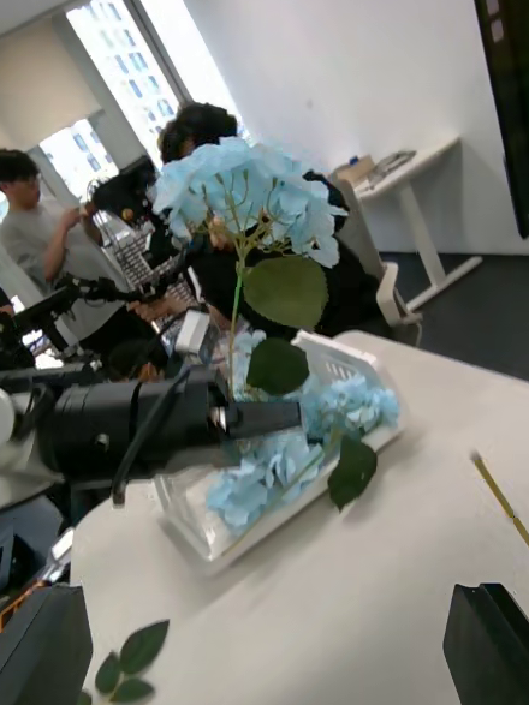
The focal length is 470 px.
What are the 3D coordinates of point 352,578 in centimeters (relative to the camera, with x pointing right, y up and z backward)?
(9.8, -25.2, -51.9)

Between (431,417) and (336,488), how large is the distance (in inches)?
7.41

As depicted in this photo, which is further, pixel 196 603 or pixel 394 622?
pixel 196 603

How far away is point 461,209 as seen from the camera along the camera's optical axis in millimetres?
2572

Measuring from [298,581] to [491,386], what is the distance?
384mm

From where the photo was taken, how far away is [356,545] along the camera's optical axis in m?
0.554

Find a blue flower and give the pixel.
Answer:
(245, 195)

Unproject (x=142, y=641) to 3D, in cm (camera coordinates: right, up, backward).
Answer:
(-15.3, -36.3, -57.4)

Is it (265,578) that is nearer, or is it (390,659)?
(390,659)

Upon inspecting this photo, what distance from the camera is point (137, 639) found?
580 mm

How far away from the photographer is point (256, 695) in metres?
0.457

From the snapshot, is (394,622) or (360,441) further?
(360,441)

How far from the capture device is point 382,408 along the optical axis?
646 millimetres

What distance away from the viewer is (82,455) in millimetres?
296

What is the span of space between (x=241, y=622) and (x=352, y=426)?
286 mm

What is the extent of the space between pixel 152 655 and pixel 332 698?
248 mm

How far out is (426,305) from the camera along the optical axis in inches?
104.41

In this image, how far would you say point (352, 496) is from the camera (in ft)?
2.002
